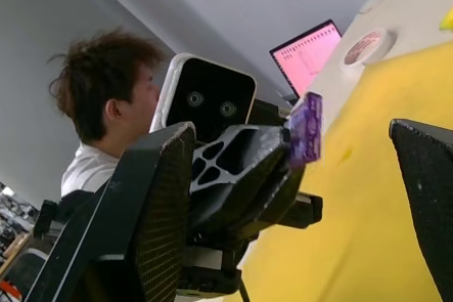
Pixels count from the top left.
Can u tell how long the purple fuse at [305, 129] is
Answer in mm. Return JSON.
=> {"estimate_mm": 18}
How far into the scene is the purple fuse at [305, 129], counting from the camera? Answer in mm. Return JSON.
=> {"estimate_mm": 100}
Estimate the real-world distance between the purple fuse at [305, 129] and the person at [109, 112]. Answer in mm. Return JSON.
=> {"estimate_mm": 871}
